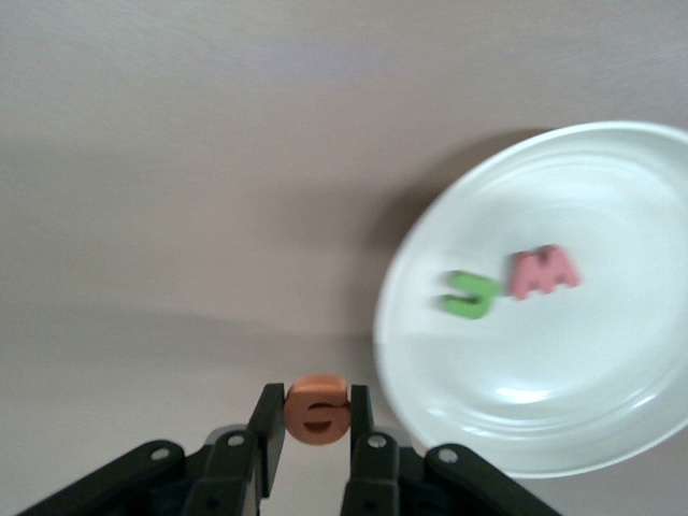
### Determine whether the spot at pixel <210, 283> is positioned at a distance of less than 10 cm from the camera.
no

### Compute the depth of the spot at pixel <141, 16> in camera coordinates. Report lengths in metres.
About 0.178 m.

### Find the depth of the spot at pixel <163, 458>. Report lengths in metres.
Around 0.108 m.

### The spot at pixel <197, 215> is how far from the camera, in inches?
8.2 in.

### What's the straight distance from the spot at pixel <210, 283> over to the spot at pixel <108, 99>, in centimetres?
I get 9.8 cm.

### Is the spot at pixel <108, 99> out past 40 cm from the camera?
no

